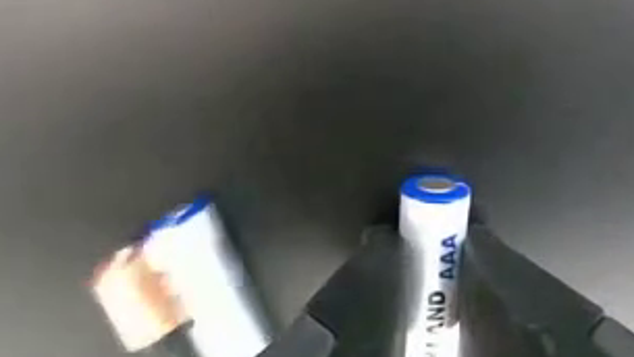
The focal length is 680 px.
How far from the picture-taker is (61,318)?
0.123 m

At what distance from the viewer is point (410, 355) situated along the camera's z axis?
0.105 meters

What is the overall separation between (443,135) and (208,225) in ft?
0.129

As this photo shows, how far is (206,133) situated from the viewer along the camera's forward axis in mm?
108

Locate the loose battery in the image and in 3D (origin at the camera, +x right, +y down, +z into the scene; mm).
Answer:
(177, 289), at (-22, 17, 109)

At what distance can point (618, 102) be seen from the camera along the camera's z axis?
99 millimetres

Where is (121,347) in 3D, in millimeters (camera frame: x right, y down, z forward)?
(-34, 30, 123)

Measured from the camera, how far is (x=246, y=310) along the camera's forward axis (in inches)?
4.40

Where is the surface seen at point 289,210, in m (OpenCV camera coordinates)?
(-0.004, 0.005, 0.112)

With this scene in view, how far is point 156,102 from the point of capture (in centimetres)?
10.7

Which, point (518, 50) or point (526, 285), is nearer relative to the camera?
point (526, 285)

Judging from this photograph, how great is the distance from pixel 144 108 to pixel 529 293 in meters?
0.065

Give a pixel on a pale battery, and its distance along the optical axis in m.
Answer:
[427, 299], 0.101 m

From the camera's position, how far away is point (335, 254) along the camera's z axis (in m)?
0.113

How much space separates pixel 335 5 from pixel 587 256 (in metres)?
0.058

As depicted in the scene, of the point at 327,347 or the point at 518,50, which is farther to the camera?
the point at 518,50

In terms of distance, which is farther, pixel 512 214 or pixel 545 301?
pixel 512 214

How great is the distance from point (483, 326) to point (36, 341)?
0.083 m

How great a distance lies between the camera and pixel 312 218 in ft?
0.366
